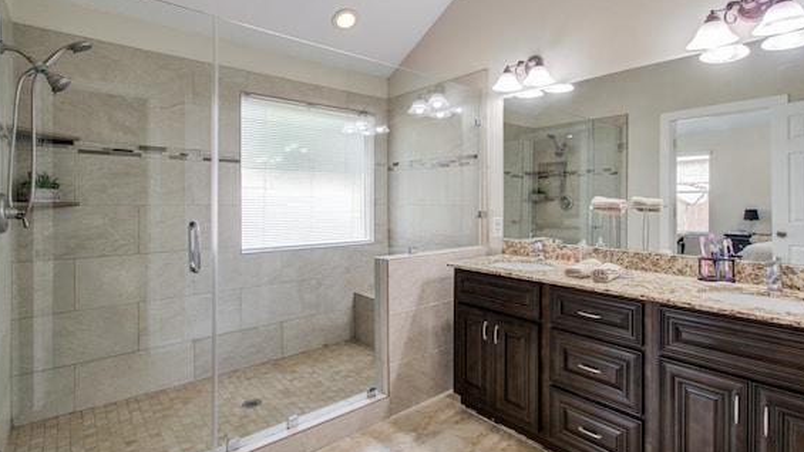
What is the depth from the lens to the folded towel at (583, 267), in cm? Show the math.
Edge pixels: (565, 275), (601, 262)
True size across the view ≈ 18.6 cm
Size in pixels = √((601 − 565)² + (275 − 262)²) = 38 px
Focal length ≈ 410 px
Depth = focal length × true size / size in pixels = 410 × 18.6 / 38 = 200.7 cm
